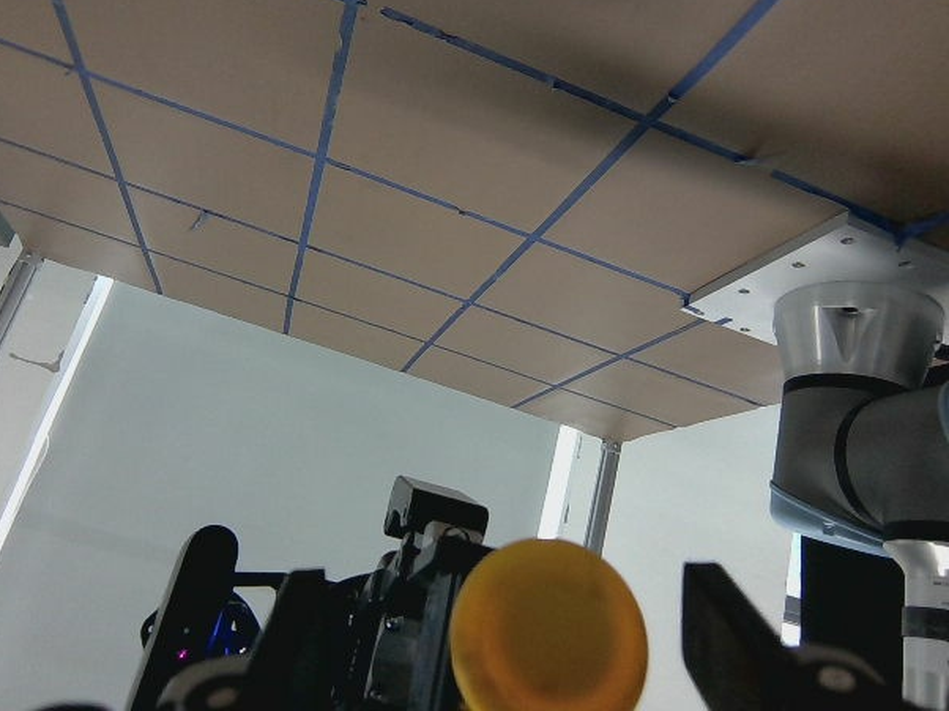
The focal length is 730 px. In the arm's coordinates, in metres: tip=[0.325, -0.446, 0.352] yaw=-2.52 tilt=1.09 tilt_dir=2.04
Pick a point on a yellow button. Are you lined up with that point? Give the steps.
Yellow button: pixel (547, 625)
Where the gripper would land, going straight down: above the picture
Gap right in the picture ≈ 0.010 m
Gap up in the picture ≈ 0.015 m, ignoring height (the point only appears below the landing spot because of the viewpoint)
Picture right, in the arm's axes = (cos(yaw), sin(yaw)) = (cos(-2.52), sin(-2.52)) = (-0.813, -0.582)
Picture up, in the arm's axes = (-sin(yaw), cos(yaw)) = (0.582, -0.813)
Move = gap right × picture right + gap up × picture up = 0.010 × (-0.813, -0.582) + 0.015 × (0.582, -0.813) = (0.001, -0.018) m
Target = tip + move = (0.325, -0.446) + (0.001, -0.018) = (0.326, -0.464) m
Length of the move = √(0.001² + (-0.018)²) = 0.018 m
Lined up (within 0.02 m)? 0.018 < 0.02, so yes
